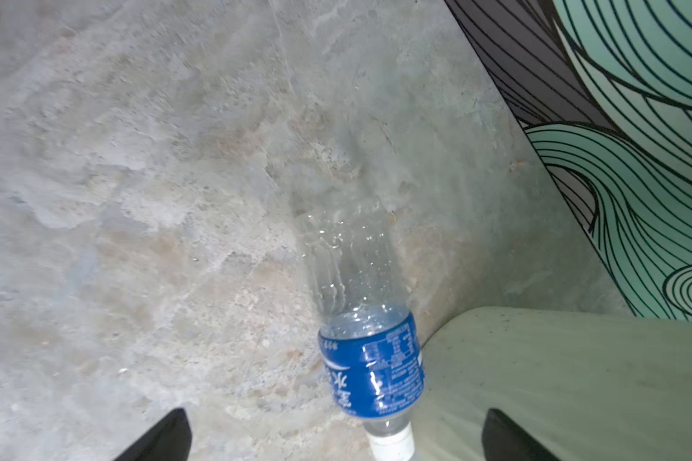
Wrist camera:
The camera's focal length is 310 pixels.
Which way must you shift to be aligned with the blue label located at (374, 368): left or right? Right.
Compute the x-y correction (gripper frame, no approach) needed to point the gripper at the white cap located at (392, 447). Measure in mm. Right: 37 mm, down: 104 mm.
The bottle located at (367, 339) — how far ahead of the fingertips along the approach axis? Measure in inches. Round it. Around 3 in.
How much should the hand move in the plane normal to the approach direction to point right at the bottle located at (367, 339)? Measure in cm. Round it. Right: 2 cm, down: 3 cm.
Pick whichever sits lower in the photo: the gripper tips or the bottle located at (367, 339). The gripper tips.
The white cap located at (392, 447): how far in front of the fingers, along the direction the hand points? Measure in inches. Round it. Around 2 in.
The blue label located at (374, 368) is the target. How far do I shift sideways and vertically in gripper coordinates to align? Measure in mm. Right: 23 mm, down: 47 mm.
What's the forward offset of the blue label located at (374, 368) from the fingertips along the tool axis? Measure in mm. Around 64 mm.
